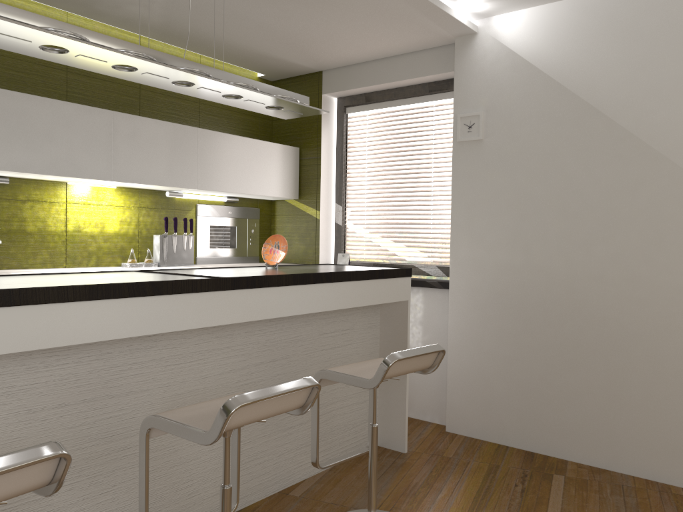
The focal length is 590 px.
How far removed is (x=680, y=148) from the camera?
125 inches

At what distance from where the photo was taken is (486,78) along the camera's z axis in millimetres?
3835

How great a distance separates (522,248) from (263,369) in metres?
1.81

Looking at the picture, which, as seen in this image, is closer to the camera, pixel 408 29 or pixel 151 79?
pixel 151 79

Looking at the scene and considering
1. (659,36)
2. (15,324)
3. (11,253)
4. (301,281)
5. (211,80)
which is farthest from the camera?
(11,253)

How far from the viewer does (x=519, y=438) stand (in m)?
3.72

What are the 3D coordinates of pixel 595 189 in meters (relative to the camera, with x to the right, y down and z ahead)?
(1.47, -0.39, 3.43)

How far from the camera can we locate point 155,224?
4.27 m

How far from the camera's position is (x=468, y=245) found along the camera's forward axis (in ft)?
12.9

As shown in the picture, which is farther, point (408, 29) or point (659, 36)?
point (408, 29)

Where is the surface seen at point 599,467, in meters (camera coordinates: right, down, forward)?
(1.50, 1.23, 3.43)

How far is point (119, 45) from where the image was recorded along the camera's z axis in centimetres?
234

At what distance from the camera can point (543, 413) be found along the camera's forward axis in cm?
363

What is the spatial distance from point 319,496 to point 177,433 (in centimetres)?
145

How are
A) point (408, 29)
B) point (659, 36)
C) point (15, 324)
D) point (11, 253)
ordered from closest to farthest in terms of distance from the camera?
point (15, 324) → point (659, 36) → point (11, 253) → point (408, 29)

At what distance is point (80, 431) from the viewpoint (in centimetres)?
218

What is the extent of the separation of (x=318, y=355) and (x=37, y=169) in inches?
73.5

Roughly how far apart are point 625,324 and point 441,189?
5.30 feet

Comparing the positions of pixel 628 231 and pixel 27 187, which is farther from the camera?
pixel 27 187

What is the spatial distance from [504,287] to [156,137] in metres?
2.46

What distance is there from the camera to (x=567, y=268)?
3530mm

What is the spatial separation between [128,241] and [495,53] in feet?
9.05

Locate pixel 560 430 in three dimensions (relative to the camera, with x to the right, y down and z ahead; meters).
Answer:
(1.32, 1.05, 3.57)
